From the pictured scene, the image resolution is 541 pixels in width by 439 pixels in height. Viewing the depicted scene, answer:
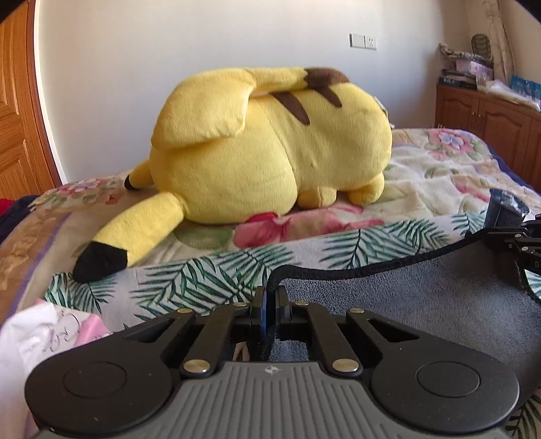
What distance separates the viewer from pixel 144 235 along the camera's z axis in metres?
0.274

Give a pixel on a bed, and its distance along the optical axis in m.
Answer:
[423,176], 0.480 m

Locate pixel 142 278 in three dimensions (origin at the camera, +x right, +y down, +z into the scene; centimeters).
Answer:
(-14.4, 4.9, 24.8)

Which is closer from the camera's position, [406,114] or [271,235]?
[271,235]

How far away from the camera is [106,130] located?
1126 millimetres

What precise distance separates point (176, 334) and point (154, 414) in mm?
37

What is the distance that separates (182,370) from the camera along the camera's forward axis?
0.057m

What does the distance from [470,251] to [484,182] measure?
0.374 meters

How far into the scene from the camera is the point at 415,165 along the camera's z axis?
1.696 ft

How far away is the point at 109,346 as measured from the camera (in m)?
0.061

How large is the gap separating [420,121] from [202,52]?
1.412 metres

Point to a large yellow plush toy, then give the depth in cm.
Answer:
(271, 149), 32.4 cm

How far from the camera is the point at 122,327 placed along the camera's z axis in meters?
0.187

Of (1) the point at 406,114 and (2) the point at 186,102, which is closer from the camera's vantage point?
(2) the point at 186,102

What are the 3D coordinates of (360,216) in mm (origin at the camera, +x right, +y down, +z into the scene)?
(131, -26, 360)

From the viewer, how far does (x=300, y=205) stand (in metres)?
0.383

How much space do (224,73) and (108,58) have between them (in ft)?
4.125

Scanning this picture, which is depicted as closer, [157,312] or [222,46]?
[157,312]

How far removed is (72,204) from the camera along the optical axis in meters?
0.429
